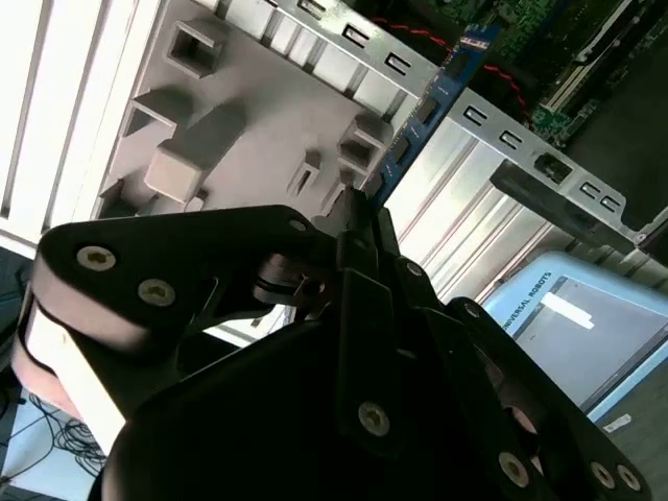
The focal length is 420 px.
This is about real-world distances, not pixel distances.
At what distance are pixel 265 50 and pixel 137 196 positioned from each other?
7.25 inches

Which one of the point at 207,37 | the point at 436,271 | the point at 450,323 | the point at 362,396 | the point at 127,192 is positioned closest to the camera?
the point at 362,396

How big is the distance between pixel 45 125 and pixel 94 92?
0.060 meters

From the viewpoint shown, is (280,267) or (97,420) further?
(280,267)

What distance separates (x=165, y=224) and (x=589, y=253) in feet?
1.456

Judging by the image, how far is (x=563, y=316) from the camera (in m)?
0.437

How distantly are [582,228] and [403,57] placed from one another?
158 millimetres

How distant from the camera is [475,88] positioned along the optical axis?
0.659 ft

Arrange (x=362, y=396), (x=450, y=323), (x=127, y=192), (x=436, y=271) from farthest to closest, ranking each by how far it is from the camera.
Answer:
(x=436, y=271)
(x=127, y=192)
(x=450, y=323)
(x=362, y=396)

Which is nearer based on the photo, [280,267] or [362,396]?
[362,396]

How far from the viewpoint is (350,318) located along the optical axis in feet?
0.283

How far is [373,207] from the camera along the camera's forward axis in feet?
0.512

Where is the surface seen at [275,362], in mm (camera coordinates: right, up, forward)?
(-11, -21, 76)

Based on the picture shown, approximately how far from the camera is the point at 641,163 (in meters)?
0.279

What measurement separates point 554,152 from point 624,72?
0.643 ft

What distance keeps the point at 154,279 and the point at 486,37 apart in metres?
0.129

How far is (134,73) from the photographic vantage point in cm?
34.4

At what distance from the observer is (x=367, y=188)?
16.6 cm

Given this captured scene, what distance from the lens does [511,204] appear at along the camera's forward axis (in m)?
0.398

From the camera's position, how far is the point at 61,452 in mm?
1676

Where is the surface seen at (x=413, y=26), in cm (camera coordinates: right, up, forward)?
(3.7, 10.0, 18.6)

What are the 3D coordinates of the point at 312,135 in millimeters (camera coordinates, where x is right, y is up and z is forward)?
(-18, 98, 364)
